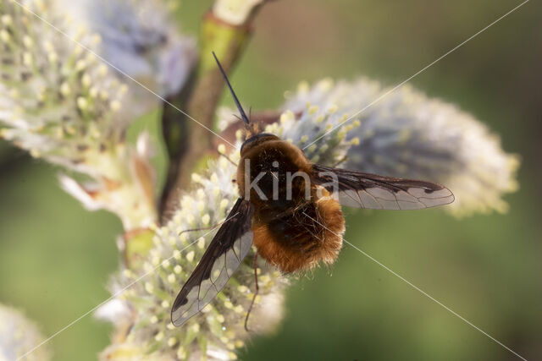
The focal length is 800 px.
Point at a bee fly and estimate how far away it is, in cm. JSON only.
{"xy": [290, 212], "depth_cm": 5.8}
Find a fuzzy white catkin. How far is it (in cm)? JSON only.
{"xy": [417, 140], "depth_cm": 7.5}
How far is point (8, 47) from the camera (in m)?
0.064
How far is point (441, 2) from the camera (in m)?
0.099
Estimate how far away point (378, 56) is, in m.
0.100
